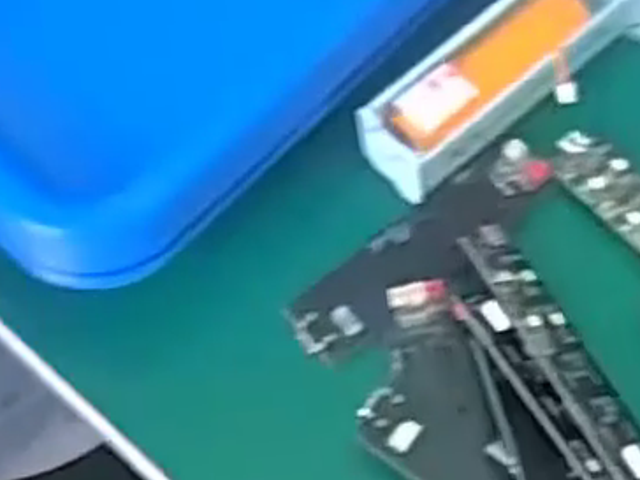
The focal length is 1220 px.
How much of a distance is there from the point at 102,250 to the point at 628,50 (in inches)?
7.41

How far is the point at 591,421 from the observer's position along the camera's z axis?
0.33 m

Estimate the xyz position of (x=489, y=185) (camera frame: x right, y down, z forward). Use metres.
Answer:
(0.052, -0.017, 0.376)

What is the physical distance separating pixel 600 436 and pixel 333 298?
86mm

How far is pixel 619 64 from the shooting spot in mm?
404

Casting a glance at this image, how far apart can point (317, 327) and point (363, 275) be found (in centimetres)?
2.1

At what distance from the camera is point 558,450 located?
0.33 m

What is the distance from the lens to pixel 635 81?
0.40m

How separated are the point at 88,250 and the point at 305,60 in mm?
86

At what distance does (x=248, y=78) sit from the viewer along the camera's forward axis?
14.36 inches

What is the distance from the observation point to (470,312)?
1.149 ft

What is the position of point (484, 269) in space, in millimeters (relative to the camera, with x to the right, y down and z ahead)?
(48, 9, 355)

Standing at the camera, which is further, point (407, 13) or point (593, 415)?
point (407, 13)

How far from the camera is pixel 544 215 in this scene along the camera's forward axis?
0.39m

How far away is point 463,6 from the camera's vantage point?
0.38m

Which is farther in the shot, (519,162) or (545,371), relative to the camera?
(519,162)

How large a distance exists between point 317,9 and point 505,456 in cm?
14.5

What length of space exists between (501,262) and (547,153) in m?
0.04

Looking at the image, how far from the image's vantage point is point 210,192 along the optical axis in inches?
13.61

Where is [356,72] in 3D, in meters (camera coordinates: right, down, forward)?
(0.011, -0.050, 0.365)

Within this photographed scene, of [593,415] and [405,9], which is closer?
[593,415]
